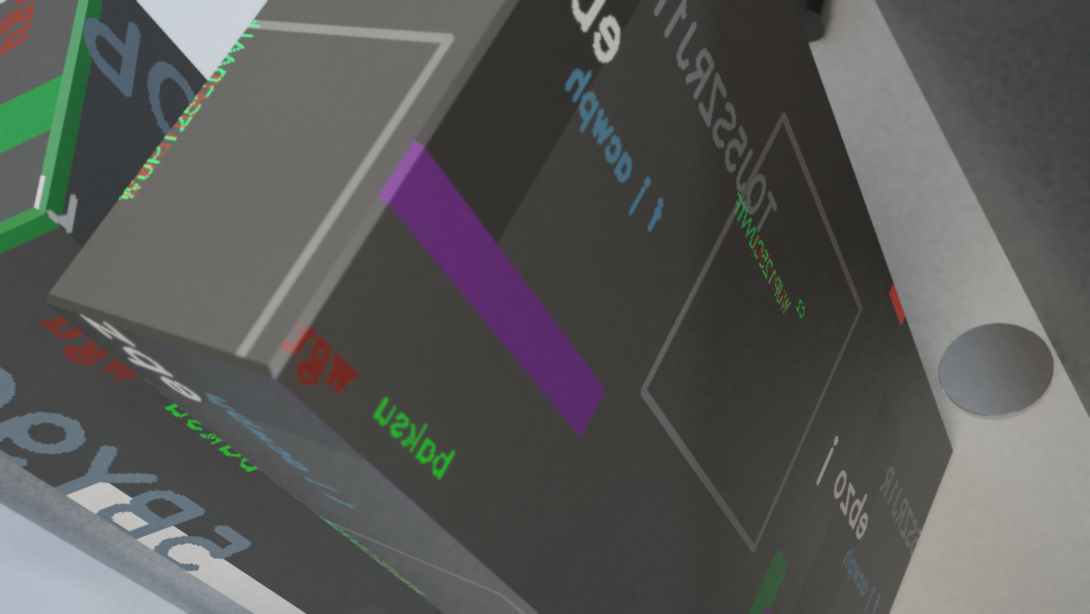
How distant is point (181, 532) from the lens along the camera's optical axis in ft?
0.589

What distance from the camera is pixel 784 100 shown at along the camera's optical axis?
17.0 centimetres

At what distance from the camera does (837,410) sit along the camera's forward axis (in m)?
0.207

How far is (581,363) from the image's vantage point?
0.142 metres

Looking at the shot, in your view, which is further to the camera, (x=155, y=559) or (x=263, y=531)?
(x=155, y=559)

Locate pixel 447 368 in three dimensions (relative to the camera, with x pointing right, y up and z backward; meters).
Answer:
(-0.010, -0.006, -0.123)

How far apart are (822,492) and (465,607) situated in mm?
71

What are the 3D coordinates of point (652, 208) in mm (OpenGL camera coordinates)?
(13, 12, -148)

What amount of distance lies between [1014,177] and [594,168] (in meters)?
0.126

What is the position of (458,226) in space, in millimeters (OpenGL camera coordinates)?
(-9, 8, -120)

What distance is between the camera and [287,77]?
0.129 m

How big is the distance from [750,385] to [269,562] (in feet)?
0.260

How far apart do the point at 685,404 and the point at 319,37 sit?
0.069m

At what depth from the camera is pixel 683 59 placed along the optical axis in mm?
147

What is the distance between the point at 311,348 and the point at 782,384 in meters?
0.099

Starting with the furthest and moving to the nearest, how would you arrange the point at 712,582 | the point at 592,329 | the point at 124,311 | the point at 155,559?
1. the point at 155,559
2. the point at 712,582
3. the point at 592,329
4. the point at 124,311

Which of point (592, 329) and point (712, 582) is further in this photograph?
point (712, 582)

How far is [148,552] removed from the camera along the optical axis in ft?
0.900

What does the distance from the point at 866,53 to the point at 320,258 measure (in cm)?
26.6

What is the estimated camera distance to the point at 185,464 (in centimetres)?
16.6

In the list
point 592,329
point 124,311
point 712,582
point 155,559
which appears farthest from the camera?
point 155,559

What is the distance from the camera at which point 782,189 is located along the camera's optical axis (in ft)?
0.574

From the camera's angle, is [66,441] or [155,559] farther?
[155,559]
